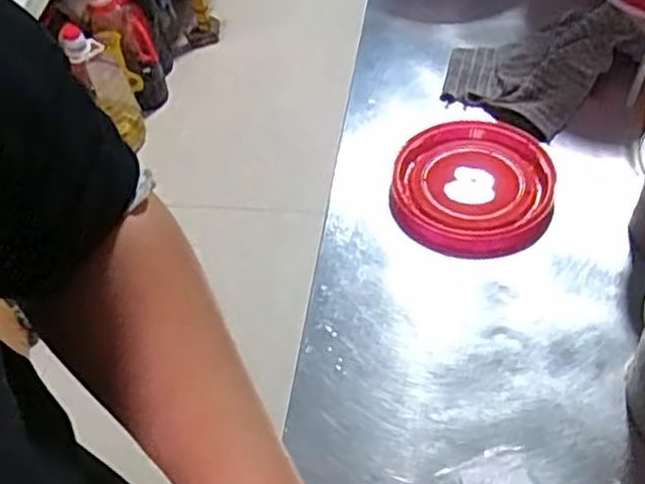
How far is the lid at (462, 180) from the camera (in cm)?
70.4
